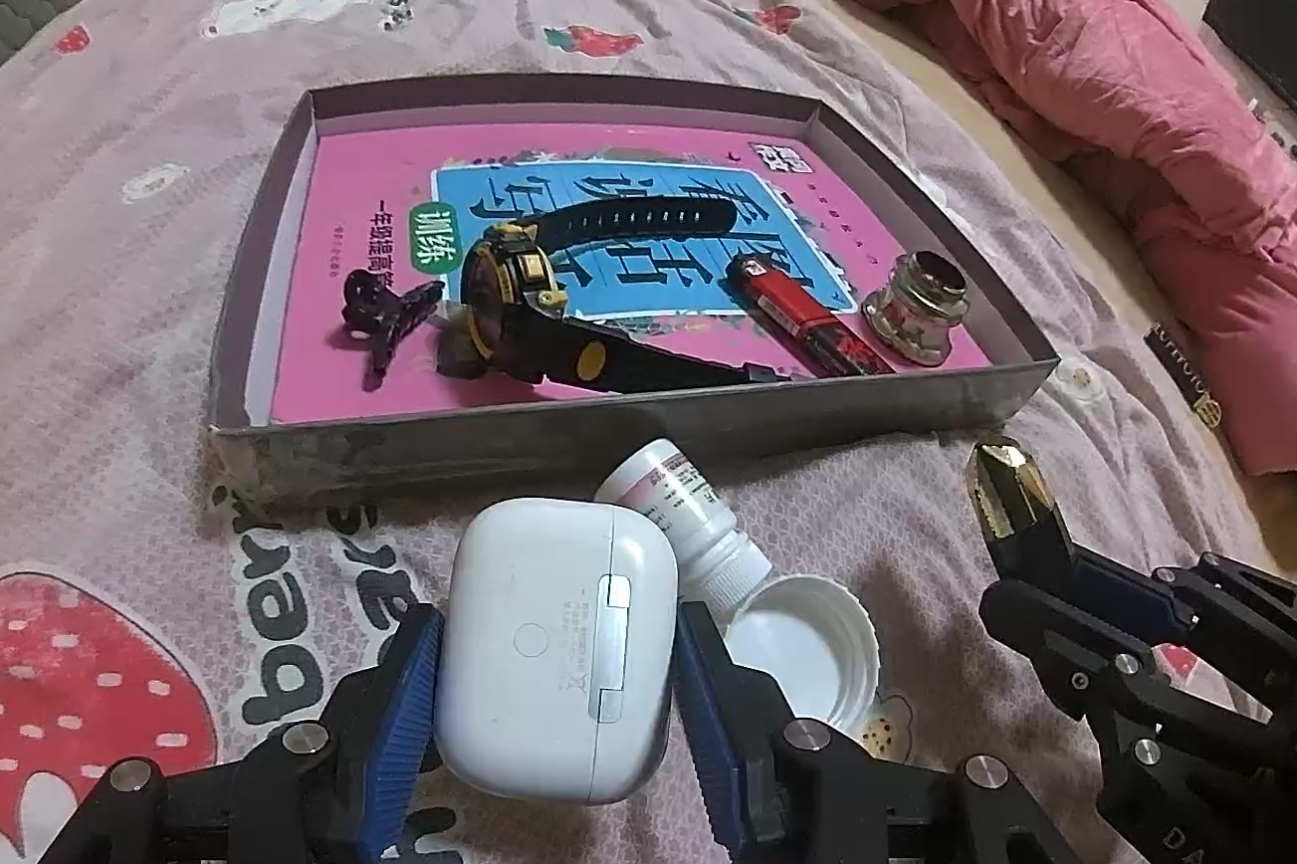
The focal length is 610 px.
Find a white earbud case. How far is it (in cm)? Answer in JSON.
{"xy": [558, 647], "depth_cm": 10.2}
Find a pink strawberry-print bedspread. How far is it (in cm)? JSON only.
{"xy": [76, 376], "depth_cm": 17.0}
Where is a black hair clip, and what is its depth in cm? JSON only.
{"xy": [384, 322], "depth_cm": 17.9}
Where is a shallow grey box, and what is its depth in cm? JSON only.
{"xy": [573, 456], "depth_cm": 16.6}
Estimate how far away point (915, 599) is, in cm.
17.2
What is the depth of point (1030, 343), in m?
0.204
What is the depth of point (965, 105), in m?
0.506
